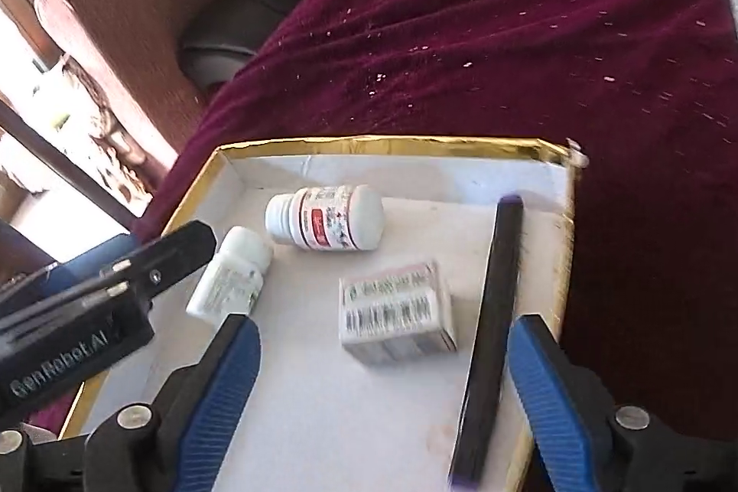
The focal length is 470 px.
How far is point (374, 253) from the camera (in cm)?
25.3
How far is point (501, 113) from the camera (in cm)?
28.5
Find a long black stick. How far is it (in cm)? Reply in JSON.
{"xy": [489, 337], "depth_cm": 19.4}
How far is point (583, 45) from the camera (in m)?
0.29
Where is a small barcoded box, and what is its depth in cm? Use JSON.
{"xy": [397, 312], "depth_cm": 20.0}
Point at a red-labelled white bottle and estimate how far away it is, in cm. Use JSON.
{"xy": [324, 217], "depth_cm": 23.9}
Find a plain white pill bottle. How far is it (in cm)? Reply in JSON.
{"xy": [229, 273], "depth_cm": 24.7}
